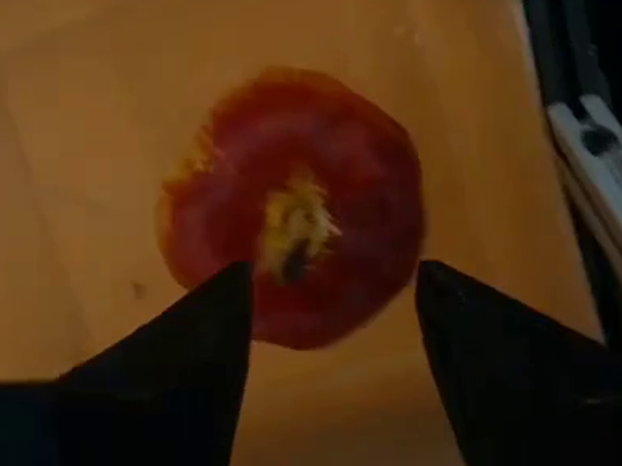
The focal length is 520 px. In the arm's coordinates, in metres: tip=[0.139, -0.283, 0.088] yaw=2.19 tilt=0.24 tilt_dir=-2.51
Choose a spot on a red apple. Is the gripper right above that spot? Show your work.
Red apple: at (294, 207)
Where the gripper would land: (335, 264)
Error right in the image ~ -0.010 m
Error up in the image ~ 0.015 m
Image right, in the arm's axes = (cos(yaw), sin(yaw)) = (cos(2.19), sin(2.19)) = (-0.580, 0.814)
Image up, in the arm's axes = (-sin(yaw), cos(yaw)) = (-0.814, -0.580)
Move = error right * image right + error up * image up = -0.010 * (-0.580, 0.814) + 0.015 * (-0.814, -0.580) = (-0.006, -0.017) m
Target = tip + move = (0.139, -0.283) + (-0.006, -0.017) = (0.133, -0.300) m
Length of the move = sqrt((-0.006)**2 + (-0.017)**2) = 0.018 m
Lined up (within 0.02 m)? 0.018 < 0.02, so yes
